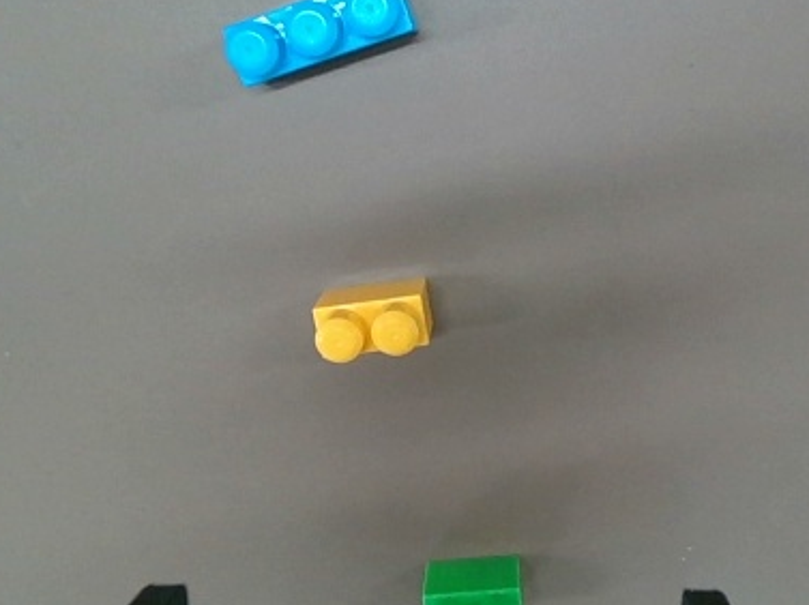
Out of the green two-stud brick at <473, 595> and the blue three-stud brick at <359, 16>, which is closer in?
the blue three-stud brick
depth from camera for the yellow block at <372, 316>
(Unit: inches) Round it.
19 in
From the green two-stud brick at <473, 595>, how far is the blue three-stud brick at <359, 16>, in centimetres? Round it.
36 cm
